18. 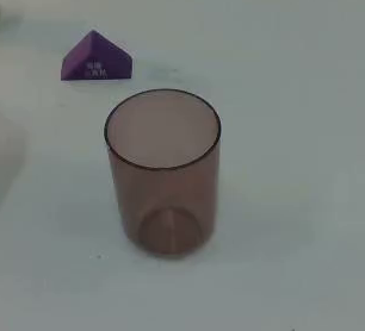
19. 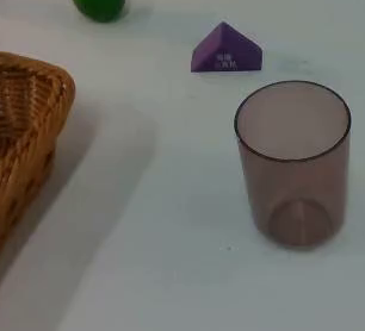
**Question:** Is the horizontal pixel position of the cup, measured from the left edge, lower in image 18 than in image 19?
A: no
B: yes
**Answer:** B: yes

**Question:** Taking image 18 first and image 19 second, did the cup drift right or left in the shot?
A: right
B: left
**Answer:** A: right

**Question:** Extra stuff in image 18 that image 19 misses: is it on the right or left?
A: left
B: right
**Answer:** B: right

